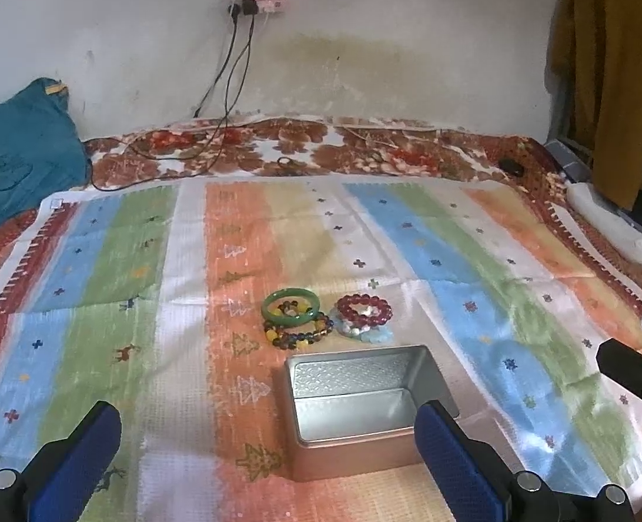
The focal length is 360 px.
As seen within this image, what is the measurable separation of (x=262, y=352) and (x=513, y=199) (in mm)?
851

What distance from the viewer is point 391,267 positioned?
0.558 metres

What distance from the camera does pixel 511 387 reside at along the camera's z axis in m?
0.375

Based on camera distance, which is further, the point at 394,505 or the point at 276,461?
the point at 276,461

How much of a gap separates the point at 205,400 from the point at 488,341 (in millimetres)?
366

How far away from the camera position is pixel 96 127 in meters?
0.932

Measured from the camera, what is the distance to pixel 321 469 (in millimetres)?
259

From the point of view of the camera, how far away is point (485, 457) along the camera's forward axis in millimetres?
75

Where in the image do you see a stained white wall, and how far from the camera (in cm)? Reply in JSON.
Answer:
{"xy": [379, 5], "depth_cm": 91.5}

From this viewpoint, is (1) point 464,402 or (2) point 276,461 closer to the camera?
(2) point 276,461

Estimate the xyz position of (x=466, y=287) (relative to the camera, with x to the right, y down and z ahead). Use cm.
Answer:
(23.1, 3.6, 53.9)

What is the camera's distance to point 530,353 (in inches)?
16.99

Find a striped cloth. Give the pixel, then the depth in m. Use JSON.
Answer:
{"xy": [202, 505], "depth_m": 0.229}

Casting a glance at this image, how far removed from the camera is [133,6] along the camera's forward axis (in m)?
0.766

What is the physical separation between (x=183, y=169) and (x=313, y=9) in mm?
627

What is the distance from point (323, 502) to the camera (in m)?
0.251

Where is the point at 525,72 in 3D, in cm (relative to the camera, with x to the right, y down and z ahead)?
(80.6, -73.5, 109.0)

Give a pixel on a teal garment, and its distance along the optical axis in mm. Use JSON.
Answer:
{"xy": [21, 151], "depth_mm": 682}

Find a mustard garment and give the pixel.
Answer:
(621, 63)

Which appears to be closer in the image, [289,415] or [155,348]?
[289,415]

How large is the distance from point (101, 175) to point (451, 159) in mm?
983
